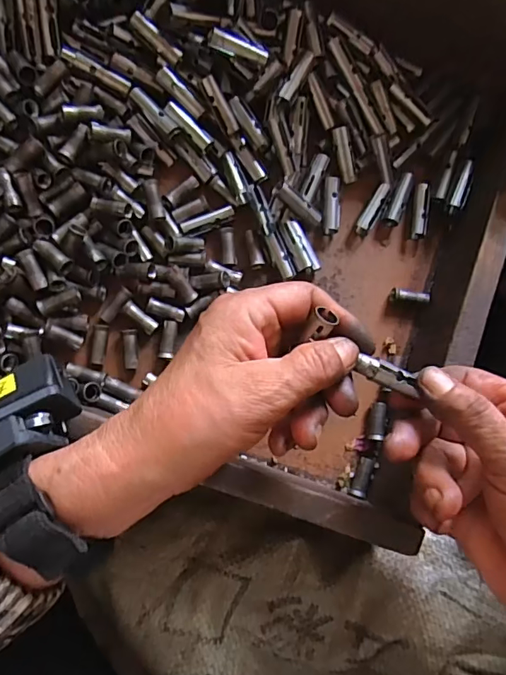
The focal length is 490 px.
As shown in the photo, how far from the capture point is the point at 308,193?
13.14 inches

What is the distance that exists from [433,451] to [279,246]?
6.32 inches

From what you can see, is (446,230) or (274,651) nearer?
(274,651)

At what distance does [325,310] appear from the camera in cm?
23.6

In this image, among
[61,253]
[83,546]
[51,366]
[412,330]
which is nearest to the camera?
[83,546]

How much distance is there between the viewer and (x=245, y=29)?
1.017ft

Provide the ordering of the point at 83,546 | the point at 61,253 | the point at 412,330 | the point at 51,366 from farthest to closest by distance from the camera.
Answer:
the point at 412,330 → the point at 61,253 → the point at 51,366 → the point at 83,546

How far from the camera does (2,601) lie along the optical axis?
20.0cm

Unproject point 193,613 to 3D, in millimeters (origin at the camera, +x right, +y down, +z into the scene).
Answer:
(-36, 168, 301)

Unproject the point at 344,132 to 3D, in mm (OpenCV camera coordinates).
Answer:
(62, -138, 332)

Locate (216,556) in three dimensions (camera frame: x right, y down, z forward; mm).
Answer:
(-23, 137, 309)

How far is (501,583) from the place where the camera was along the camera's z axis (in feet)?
0.743

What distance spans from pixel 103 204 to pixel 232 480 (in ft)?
0.610

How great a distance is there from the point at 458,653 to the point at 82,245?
34.0 centimetres

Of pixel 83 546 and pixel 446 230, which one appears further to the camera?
pixel 446 230

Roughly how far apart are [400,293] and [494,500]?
0.155m

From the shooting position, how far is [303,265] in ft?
1.080

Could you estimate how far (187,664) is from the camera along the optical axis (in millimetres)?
304

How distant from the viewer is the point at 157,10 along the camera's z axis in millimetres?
304

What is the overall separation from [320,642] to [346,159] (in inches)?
12.35

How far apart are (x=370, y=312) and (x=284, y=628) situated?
0.693ft

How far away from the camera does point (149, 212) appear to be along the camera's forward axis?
0.319 meters

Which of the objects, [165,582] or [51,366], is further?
[165,582]
